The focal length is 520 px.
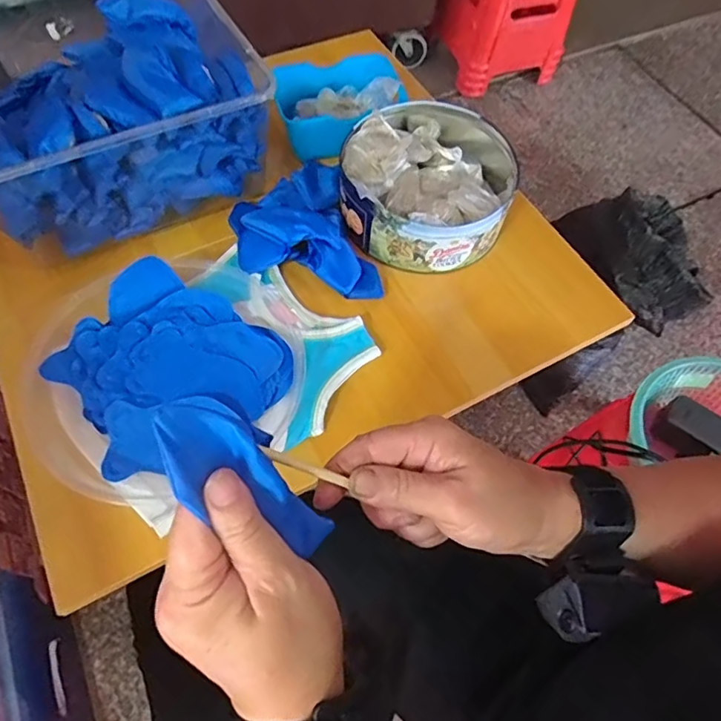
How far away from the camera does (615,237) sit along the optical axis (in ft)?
2.953

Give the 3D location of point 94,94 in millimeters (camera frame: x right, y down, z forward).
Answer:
(-246, -246, 484)

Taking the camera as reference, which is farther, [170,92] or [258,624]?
[170,92]

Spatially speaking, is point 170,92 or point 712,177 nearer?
point 170,92

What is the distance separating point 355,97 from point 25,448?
20.33 inches

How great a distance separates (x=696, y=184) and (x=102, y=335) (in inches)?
56.11

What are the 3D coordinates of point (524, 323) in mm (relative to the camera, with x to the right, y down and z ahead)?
(171, -38, 546)

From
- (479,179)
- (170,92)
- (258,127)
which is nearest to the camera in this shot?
(170,92)

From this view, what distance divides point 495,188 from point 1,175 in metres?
0.506

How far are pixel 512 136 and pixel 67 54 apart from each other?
107.2 centimetres

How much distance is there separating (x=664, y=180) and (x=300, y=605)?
146.1 cm

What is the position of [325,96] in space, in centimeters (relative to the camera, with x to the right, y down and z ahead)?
(-4.2, -31.3, 62.1)

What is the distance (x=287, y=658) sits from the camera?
0.732 feet

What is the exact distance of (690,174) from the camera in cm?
131.6

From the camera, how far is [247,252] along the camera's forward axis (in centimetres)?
53.5

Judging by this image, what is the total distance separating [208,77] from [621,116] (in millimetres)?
1277

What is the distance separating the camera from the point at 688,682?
218mm

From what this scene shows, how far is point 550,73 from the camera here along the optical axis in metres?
1.413

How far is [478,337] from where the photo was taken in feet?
1.744

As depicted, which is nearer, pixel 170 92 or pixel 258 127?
pixel 170 92

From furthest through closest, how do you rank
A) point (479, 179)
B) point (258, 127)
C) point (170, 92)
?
point (479, 179) → point (258, 127) → point (170, 92)

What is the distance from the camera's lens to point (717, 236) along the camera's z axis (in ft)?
3.953

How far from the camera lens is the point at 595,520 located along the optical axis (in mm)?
291
